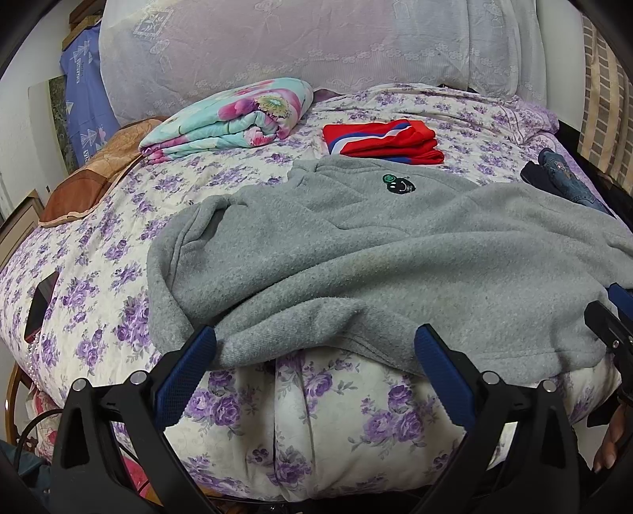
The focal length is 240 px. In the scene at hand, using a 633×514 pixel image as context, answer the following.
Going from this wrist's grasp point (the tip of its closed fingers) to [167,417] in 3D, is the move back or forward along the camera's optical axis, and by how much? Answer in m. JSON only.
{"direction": "back", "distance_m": 0.074}

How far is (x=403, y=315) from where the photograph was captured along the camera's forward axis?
15.9 centimetres

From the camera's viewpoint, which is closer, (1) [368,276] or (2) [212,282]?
(2) [212,282]

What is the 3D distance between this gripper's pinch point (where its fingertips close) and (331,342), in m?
0.028

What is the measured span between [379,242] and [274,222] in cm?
10.3

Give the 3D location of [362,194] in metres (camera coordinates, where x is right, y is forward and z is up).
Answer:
(0.057, 0.282, 0.079)

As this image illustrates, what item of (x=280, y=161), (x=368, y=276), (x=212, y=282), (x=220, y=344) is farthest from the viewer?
(x=280, y=161)

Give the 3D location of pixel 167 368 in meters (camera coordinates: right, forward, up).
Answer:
(-0.054, 0.071, -0.040)

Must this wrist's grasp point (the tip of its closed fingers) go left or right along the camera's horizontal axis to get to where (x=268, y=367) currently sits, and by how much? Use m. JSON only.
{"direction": "left", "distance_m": 0.033}

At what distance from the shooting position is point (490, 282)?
17.0 centimetres

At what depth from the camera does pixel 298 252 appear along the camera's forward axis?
6.16 inches

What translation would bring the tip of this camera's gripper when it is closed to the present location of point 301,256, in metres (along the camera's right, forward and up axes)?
(-0.009, 0.025, 0.037)

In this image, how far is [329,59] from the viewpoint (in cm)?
63.9

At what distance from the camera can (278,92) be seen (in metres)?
0.511

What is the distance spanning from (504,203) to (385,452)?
1.019ft

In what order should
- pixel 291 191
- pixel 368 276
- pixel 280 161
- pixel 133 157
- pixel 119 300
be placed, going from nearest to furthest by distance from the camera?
pixel 368 276 < pixel 119 300 < pixel 291 191 < pixel 280 161 < pixel 133 157

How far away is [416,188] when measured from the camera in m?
0.298

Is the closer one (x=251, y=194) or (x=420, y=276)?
(x=420, y=276)

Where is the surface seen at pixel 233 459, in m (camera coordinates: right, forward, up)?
(-0.052, 0.110, -0.128)

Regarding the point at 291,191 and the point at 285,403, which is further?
the point at 291,191

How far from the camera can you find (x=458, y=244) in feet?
0.554

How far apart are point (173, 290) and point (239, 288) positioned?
4.7cm

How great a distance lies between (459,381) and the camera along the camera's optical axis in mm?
65

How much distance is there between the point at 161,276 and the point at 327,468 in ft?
0.527

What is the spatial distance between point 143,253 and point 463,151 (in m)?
0.643

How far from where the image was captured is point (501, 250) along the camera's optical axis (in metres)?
0.170

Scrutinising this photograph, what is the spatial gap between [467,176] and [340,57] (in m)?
0.646
